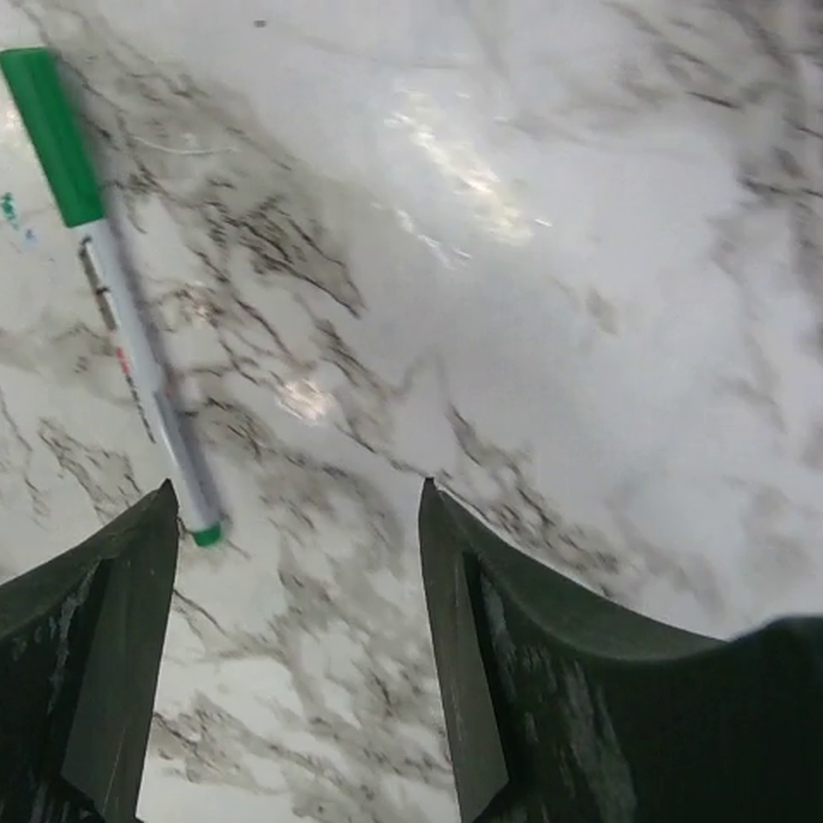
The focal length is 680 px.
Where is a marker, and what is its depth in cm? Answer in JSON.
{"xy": [31, 72], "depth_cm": 15.4}
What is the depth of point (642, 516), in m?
0.215
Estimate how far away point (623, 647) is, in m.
0.067
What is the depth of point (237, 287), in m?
0.184
